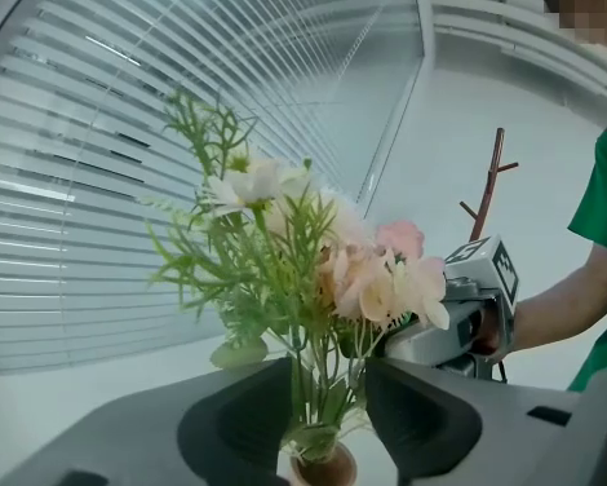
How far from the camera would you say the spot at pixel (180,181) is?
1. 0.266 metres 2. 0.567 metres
1. 0.266 metres

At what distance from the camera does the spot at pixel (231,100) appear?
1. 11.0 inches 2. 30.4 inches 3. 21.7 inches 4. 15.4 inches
1. 11.0 inches

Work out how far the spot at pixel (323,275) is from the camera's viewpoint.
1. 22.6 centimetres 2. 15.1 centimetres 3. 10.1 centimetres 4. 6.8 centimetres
3. 10.1 centimetres

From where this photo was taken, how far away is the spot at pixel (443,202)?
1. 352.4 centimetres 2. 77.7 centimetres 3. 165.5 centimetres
2. 77.7 centimetres

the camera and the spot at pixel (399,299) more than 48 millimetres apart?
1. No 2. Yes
2. Yes

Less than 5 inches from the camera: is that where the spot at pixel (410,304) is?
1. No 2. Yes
2. Yes

